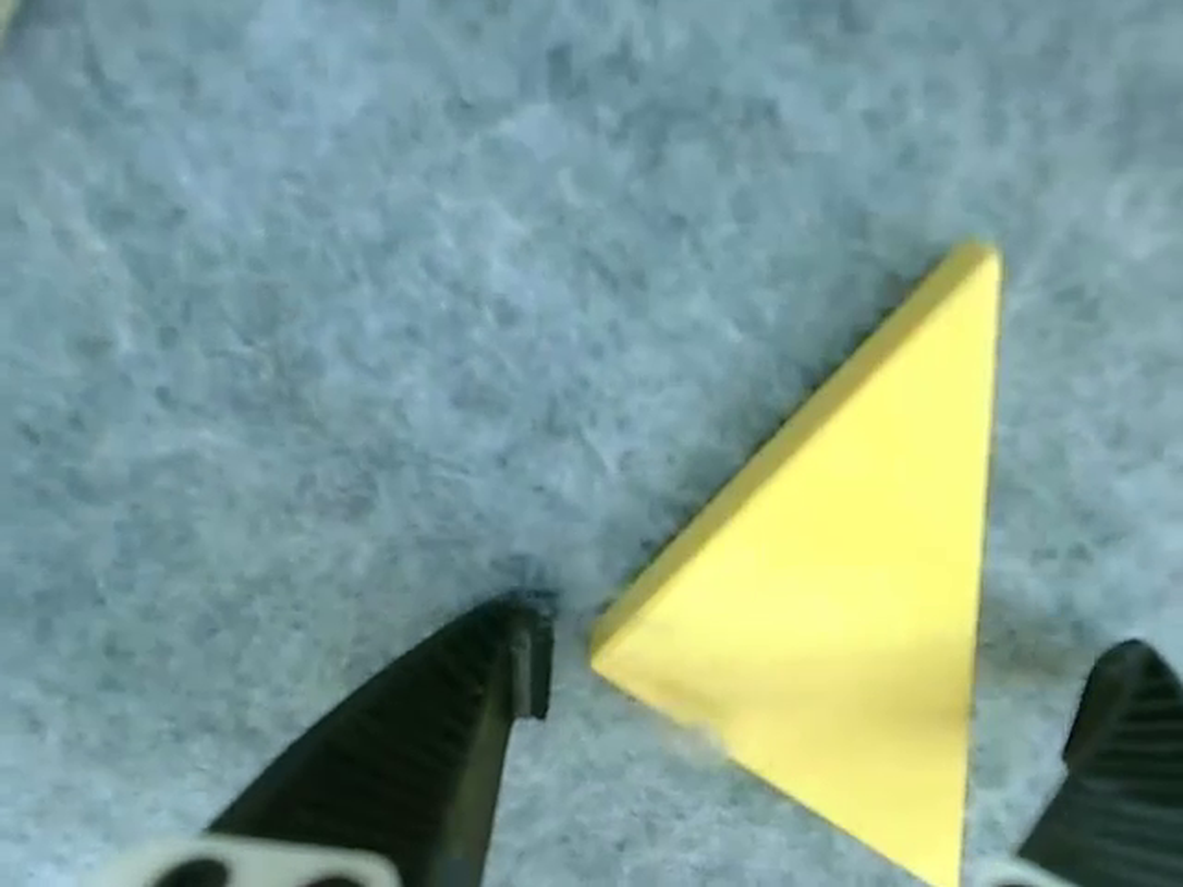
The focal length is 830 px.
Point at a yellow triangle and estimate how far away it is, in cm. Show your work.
Pixel: (803, 627)
Edge pixels: (667, 545), (981, 567)
Span in the image = sqrt((981 - 667)^2 + (567 - 545)^2) = 315 px
Real span: about 3.7 cm
Distance from the camera = focal length * real span / span in the image = 830 * 3.7 / 315 = 9.7 cm
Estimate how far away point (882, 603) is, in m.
0.100
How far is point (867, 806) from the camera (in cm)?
11.4
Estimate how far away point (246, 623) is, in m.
0.115
